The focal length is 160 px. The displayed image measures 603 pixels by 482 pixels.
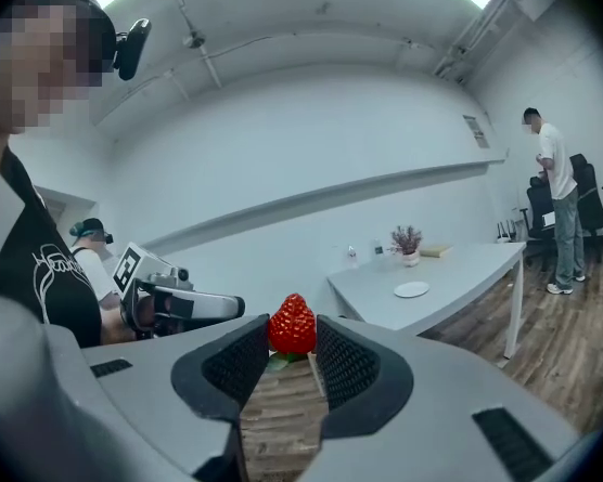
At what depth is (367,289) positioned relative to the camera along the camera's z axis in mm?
828

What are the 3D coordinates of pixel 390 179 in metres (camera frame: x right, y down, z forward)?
(0.888, -0.608, 1.458)

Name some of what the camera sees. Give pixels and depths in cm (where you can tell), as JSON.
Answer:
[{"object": "potted plant", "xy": [408, 239], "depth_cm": 92.7}, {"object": "black office chair", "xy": [595, 205]}, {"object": "person", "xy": [554, 186]}]

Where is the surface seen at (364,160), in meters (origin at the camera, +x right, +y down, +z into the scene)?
(0.559, -0.699, 1.303)

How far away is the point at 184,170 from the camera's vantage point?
1.256 metres

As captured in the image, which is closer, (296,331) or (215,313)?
(296,331)

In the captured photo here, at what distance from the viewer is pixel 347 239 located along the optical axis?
1.427 metres

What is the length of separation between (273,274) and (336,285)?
0.585 m

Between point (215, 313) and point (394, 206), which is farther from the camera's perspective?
point (394, 206)

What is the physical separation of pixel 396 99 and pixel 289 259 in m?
2.112

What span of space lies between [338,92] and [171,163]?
1831 millimetres

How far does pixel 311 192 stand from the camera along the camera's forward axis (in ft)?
4.316

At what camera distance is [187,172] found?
4.121ft

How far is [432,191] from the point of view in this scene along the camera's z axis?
147.0 cm

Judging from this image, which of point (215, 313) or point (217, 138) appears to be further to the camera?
point (217, 138)

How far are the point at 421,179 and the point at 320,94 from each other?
4.456 ft

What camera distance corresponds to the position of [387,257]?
139.1 cm

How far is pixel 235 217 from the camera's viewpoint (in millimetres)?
1404
